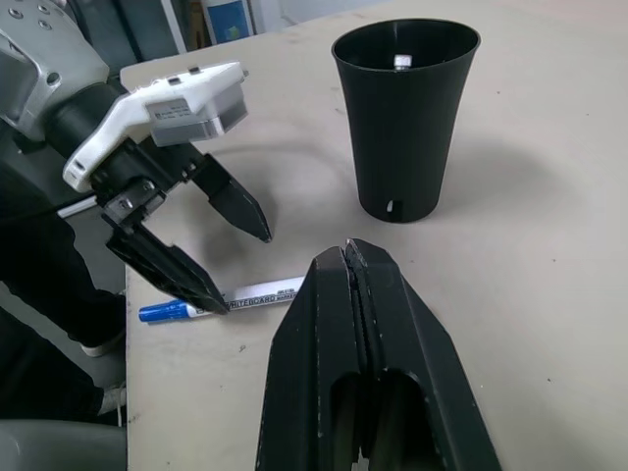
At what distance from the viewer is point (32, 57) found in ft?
0.610

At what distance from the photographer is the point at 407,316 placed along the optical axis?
0.220 ft

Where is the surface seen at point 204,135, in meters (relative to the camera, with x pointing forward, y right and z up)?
(0.176, -0.048, 0.045)

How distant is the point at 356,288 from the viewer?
7.4 centimetres

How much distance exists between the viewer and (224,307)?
22.0 centimetres

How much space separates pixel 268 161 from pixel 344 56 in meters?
0.126

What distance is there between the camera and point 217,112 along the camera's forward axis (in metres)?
0.171

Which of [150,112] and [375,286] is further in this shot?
[150,112]

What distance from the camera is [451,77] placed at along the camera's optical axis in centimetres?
19.4

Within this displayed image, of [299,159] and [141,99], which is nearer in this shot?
[141,99]

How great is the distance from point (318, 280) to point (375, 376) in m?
0.022

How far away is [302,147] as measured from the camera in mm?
341

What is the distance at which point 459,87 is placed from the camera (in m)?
0.205

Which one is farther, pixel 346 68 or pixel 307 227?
pixel 307 227

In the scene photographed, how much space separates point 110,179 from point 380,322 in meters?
0.181

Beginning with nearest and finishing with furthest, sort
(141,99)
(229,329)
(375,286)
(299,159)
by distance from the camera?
(375,286) → (141,99) → (229,329) → (299,159)

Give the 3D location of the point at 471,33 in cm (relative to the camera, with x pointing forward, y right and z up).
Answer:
(20.1, 8.5, 10.5)

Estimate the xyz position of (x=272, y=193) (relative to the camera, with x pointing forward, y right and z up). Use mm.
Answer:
(303, -29, 31)

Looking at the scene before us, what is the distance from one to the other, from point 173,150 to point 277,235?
0.088m

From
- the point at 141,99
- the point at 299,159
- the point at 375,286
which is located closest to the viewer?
the point at 375,286

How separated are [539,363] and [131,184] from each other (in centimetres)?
21.7

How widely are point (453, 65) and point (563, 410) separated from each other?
0.164 m

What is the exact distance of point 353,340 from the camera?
6.4cm
